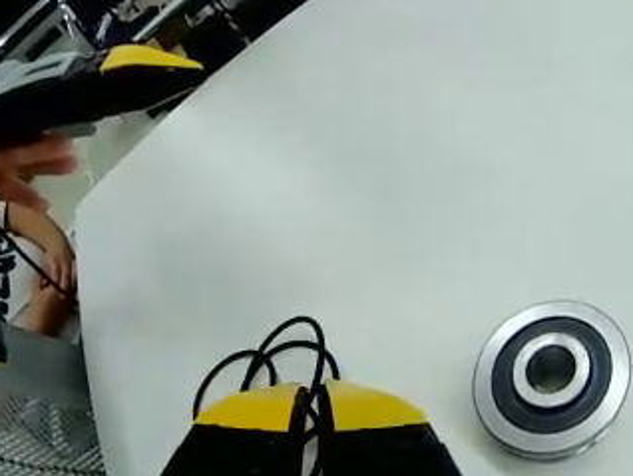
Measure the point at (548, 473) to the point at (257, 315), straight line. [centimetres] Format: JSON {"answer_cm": 13.4}
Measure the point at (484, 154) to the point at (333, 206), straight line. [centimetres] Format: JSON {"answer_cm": 7.7}
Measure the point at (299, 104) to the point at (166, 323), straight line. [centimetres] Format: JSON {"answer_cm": 18.8}
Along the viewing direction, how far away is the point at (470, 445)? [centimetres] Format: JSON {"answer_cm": 10.4}
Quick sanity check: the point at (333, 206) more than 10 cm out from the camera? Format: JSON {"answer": true}
